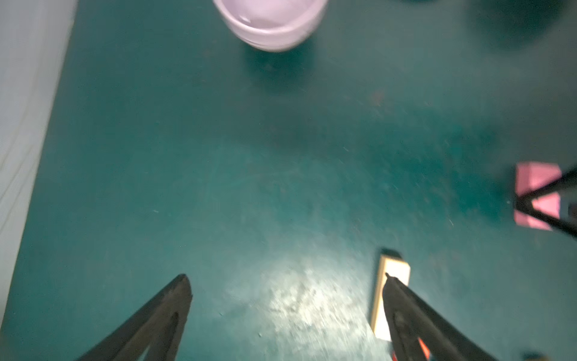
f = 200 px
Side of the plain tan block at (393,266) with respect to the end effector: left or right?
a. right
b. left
a.
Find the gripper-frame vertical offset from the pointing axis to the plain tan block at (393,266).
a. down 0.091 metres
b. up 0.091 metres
a.
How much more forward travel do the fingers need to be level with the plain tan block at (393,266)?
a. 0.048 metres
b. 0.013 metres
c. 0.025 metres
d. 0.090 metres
d.
